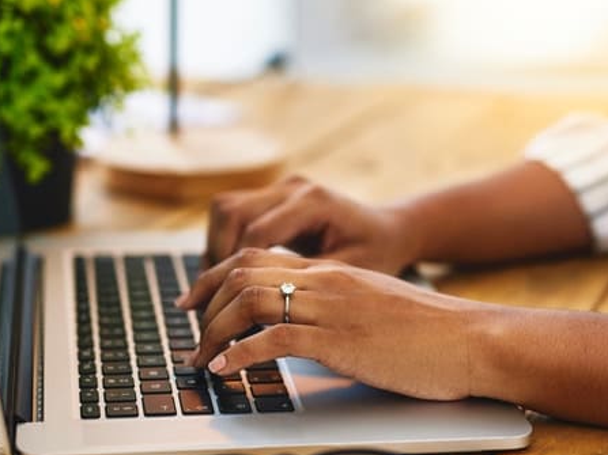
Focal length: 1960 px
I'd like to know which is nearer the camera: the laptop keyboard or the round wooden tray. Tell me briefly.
Pretty sure it's the laptop keyboard.
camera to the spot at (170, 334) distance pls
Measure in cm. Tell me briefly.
103.2 centimeters from the camera.
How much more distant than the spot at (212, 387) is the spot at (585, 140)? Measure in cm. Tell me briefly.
31.3 centimeters more distance.
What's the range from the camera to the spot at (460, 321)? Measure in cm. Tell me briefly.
About 97.1 centimeters.
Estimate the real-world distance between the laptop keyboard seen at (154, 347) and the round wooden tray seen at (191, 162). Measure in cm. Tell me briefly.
It's about 34.6 centimeters.
